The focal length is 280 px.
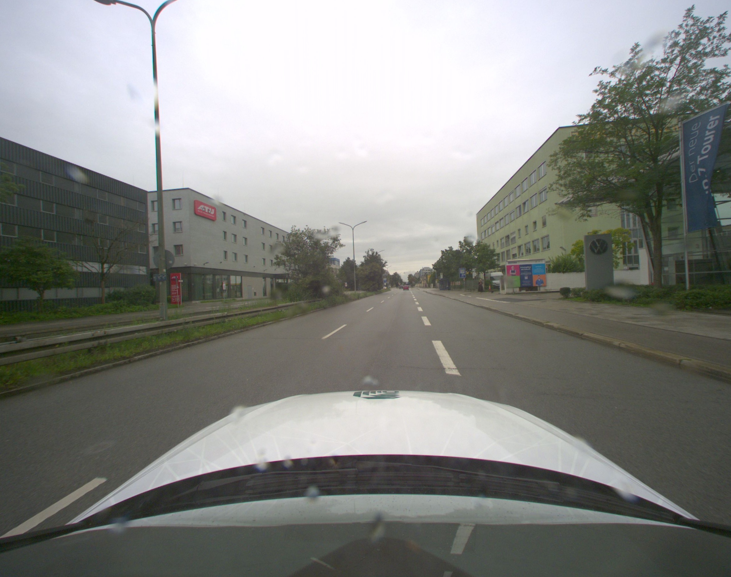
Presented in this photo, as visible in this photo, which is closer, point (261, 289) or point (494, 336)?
point (494, 336)

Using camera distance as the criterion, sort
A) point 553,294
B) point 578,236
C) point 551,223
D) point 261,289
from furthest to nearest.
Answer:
point 261,289 → point 551,223 → point 578,236 → point 553,294

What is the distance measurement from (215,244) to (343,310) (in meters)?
34.1

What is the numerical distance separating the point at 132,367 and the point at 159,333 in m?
1.99

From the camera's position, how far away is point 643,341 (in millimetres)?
6254

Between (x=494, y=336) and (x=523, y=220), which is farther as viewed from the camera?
(x=523, y=220)

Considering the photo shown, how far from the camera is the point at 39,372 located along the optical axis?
4.73 m

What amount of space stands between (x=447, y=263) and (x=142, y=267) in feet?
178

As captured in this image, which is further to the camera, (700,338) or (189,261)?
(189,261)

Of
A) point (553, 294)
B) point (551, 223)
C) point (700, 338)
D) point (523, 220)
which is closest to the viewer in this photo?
point (700, 338)

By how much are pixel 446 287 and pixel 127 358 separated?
191 feet

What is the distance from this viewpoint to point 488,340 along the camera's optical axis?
7.49 metres

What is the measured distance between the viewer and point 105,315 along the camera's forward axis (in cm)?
2219

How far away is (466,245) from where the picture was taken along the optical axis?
4494 cm

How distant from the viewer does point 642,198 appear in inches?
443

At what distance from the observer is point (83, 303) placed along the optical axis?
79.6ft

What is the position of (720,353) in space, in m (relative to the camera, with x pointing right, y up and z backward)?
(6.59, -1.20, -5.04)

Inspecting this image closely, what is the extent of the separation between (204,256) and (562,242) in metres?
47.5

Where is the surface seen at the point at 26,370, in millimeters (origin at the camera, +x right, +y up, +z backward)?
(-5447, -1306, -4675)

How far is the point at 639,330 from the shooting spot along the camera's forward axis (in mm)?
7443

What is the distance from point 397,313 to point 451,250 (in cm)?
4501

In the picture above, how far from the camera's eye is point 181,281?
30.2 meters

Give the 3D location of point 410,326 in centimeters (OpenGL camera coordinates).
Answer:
(167, -138, -1040)
